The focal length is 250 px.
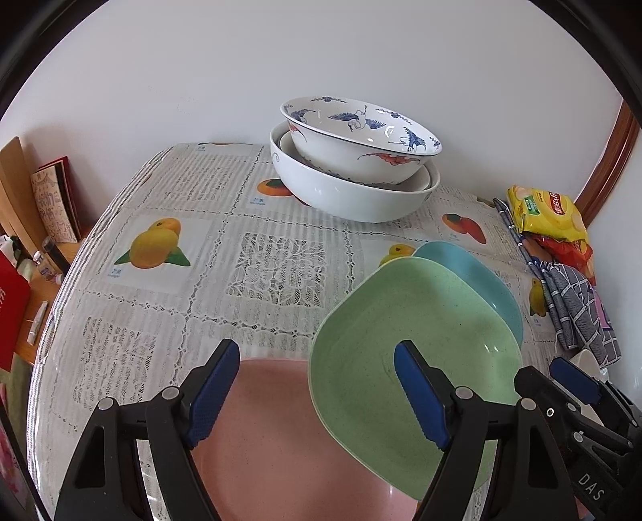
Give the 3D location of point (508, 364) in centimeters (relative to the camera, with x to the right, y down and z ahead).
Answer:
(13.5, 6.0, 12.8)

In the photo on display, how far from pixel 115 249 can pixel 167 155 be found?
19.8 centimetres

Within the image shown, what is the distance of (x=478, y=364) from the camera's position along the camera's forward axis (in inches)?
5.57

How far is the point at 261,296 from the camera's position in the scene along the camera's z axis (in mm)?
194

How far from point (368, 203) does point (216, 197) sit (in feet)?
0.55

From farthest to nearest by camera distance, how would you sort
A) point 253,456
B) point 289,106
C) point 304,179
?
point 289,106 → point 304,179 → point 253,456

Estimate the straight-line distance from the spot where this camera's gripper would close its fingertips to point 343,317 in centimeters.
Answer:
2.0

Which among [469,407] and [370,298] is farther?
[370,298]

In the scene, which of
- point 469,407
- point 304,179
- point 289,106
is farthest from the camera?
point 289,106

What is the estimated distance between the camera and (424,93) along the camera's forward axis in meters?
0.27

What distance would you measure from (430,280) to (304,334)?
0.328ft

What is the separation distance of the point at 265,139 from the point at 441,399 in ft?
1.30

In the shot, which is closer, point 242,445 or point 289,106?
point 242,445

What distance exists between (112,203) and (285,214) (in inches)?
9.48

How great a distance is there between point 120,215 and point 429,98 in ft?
1.51

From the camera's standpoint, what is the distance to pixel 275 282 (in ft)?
0.67

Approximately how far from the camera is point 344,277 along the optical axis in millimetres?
217

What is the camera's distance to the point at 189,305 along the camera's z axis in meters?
0.18

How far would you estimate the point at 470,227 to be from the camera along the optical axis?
31.4 cm

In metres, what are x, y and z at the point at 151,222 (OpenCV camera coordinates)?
(-0.180, -0.062, 0.220)

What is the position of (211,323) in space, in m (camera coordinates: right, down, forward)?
(-0.079, 0.033, 0.173)

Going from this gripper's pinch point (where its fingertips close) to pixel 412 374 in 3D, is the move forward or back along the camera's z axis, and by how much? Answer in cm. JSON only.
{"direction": "back", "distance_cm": 4.5}

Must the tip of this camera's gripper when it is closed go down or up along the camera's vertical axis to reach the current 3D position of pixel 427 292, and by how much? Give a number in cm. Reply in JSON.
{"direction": "up", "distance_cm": 2.5}

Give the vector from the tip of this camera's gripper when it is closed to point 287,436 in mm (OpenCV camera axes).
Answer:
(-19, 64, 1)

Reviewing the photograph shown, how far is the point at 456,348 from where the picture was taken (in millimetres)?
149

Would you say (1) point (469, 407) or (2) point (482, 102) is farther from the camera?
(2) point (482, 102)

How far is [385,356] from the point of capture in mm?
141
